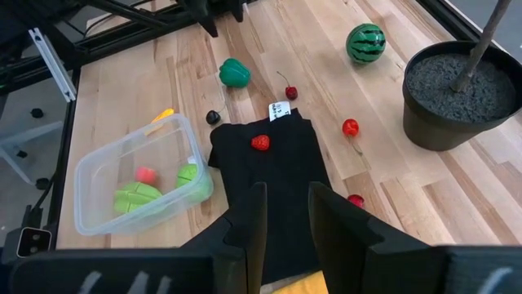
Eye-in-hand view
**Question:** Would the test x < width / 2 evaluate to true for the watermelon at (364, 42)? Return JSON.
**Answer:** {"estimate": "no"}

**Question:** For a loop over y counting up from 0 in top-left-origin pixel coordinates, which is reached first, the strawberry at (259, 142) or the watermelon at (364, 42)? Return JSON.
**Answer:** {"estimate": "the watermelon"}

**Question:** A sideways reach starts at the watermelon at (364, 42) and ends at the strawberry at (259, 142). Which image direction is that, right or left? Return JSON.
**Answer:** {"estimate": "left"}

